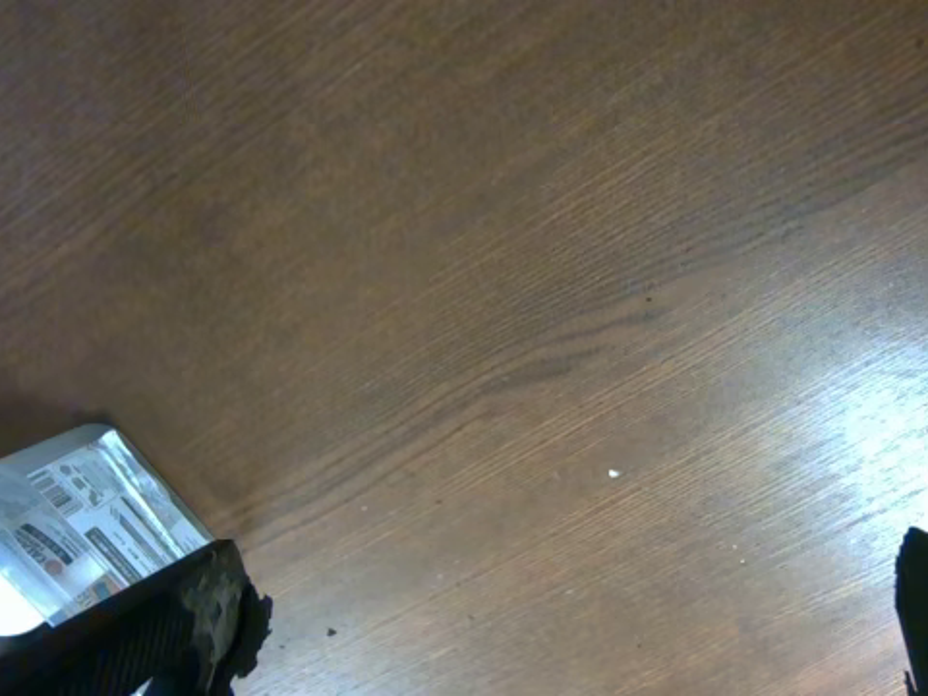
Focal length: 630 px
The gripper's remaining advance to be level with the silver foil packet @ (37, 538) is 0.13 m.
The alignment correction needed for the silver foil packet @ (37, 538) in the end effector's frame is 0.21 m left and 0.11 m down.
